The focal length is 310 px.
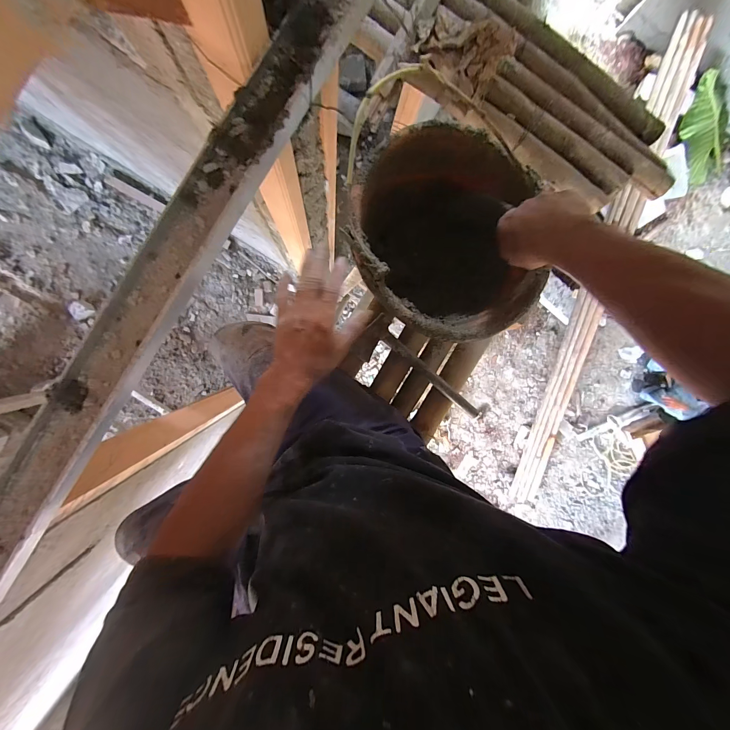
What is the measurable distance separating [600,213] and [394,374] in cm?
232.1

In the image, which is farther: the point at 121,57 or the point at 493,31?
the point at 121,57

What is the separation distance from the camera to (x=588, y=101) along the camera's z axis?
68.4cm

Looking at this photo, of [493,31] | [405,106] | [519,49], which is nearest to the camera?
[493,31]

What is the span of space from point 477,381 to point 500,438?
49.3 centimetres

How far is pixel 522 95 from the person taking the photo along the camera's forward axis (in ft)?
2.14

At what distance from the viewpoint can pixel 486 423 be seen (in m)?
2.44

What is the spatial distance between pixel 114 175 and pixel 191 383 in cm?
143.2

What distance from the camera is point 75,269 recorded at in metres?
2.02

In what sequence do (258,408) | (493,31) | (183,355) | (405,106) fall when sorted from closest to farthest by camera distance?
(258,408) → (493,31) → (405,106) → (183,355)

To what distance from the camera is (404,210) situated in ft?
1.69

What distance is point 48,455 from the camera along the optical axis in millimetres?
431

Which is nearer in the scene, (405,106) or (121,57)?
(121,57)

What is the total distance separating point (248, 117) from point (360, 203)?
0.20 meters

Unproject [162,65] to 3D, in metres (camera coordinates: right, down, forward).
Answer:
(-0.413, -0.611, 0.634)

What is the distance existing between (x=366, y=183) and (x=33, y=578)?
39.84 inches

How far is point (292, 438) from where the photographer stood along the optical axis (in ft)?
1.52

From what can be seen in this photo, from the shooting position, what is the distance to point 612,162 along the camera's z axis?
0.70 metres

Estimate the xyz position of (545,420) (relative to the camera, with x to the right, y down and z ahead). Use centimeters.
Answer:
(131.5, 40.4, 226.7)

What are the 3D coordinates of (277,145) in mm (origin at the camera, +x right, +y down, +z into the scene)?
(-115, -289, 409)

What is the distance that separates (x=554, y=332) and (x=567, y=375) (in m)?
0.35

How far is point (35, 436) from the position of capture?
418mm

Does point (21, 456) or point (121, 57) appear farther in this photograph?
point (121, 57)
